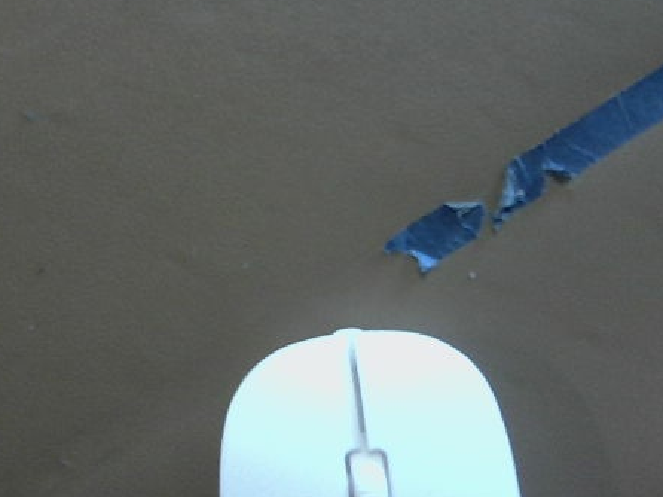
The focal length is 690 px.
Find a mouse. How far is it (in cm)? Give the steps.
Location: (366, 441)
Endpoints: (222, 438), (507, 438)
Size in the image = 507 - 222 = 285 px
Actual size ≈ 5.3 cm
Distance from the camera = focal length × actual size / size in the image = 690 × 5.3 / 285 = 12.8 cm
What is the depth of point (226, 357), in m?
0.147
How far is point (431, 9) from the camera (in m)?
0.145
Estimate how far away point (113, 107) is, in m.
0.144
